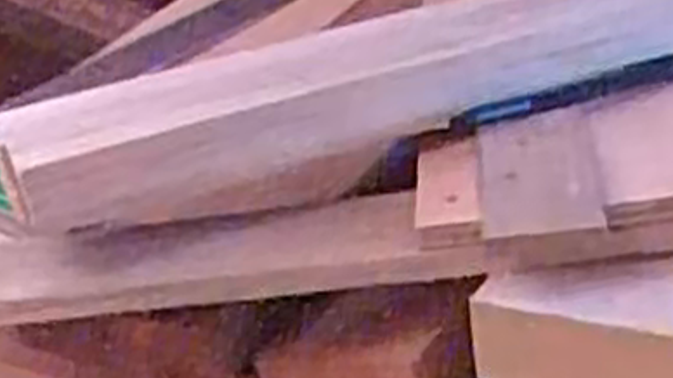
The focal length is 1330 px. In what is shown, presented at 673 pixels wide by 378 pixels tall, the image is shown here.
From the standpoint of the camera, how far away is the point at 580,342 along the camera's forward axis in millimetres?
452

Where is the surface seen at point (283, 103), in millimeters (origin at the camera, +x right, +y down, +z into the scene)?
(-20, -32, 506)

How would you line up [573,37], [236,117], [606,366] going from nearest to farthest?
[606,366] < [236,117] < [573,37]

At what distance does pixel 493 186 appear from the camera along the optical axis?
0.496 meters

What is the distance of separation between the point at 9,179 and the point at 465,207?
17.4 centimetres

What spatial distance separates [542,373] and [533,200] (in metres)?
0.064

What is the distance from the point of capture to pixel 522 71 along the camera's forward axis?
545 mm

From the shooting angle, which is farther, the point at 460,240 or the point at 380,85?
the point at 380,85

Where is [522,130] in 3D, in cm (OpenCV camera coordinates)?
(7.4, -2.3, 52.9)

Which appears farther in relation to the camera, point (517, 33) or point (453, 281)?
point (517, 33)

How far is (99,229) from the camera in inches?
21.09

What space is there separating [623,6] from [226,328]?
219 mm

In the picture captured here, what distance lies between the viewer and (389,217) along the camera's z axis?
1.679 feet

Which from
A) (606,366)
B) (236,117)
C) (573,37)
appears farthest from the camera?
(573,37)

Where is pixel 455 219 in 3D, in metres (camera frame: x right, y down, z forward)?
(0.044, 0.011, 0.487)

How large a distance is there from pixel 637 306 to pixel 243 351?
0.549ft

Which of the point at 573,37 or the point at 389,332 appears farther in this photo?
the point at 573,37

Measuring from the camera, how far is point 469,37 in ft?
1.807

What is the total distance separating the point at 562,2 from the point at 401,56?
81mm

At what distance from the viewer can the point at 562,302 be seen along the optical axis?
0.456m

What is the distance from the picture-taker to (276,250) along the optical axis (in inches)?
20.05

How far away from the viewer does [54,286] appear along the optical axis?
0.517 metres

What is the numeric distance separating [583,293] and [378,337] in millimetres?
85
